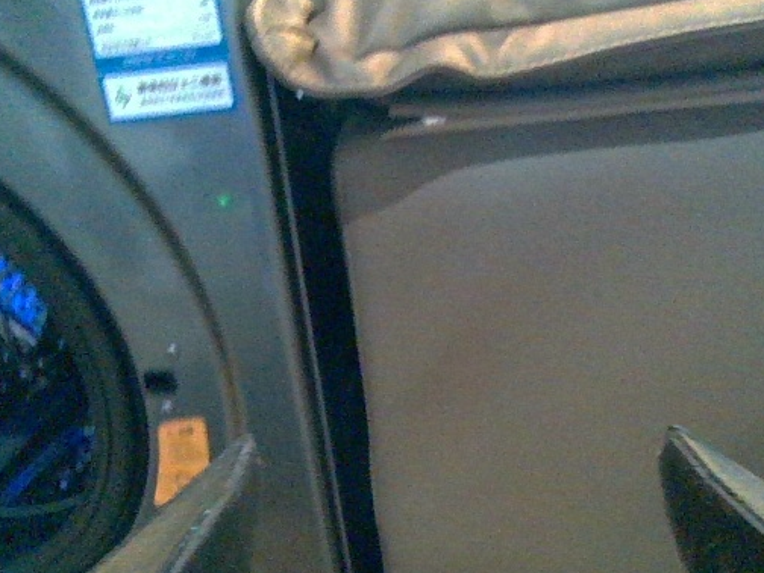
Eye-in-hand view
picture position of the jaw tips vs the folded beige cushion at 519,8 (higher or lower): lower
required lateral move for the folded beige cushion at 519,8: right
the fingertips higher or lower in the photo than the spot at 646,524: higher
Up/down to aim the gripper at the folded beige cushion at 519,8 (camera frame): up
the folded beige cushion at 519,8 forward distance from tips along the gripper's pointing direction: 25 centimetres
